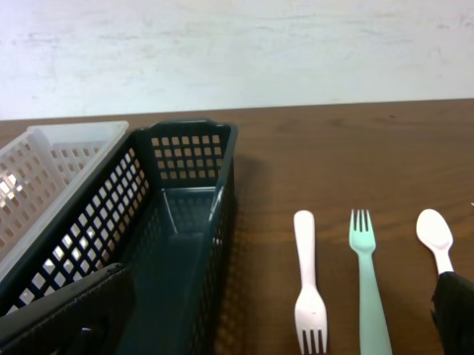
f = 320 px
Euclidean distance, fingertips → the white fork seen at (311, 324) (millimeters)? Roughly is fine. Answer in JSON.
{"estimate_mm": 176}
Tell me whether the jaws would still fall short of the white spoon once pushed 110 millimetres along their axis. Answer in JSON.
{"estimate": true}
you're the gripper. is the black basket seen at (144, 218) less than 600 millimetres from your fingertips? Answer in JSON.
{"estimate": true}
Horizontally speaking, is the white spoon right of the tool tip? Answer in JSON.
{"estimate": true}
